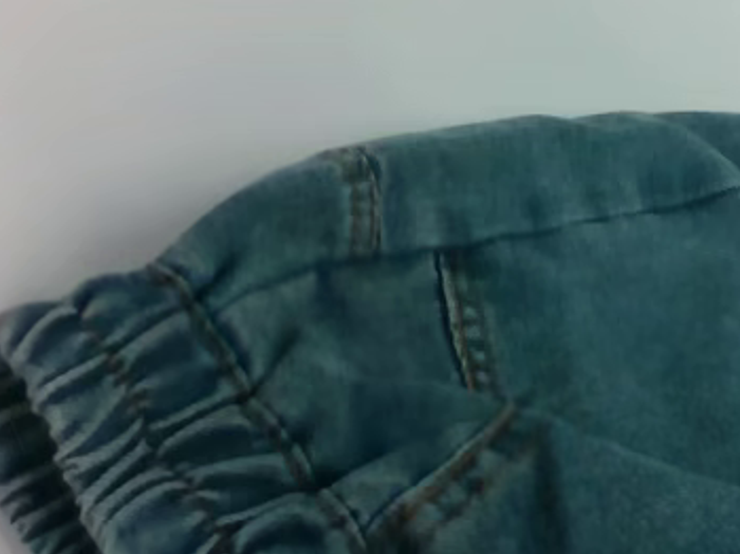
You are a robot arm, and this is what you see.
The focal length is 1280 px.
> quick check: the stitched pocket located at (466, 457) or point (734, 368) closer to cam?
The stitched pocket located at (466, 457).
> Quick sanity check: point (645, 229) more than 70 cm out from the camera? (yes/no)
no
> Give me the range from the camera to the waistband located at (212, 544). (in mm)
Roughly 239 mm from the viewpoint.
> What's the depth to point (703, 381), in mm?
I'd estimate 331 mm.
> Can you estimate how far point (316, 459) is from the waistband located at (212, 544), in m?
The distance is about 0.028 m.
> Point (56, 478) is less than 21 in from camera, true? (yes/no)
yes
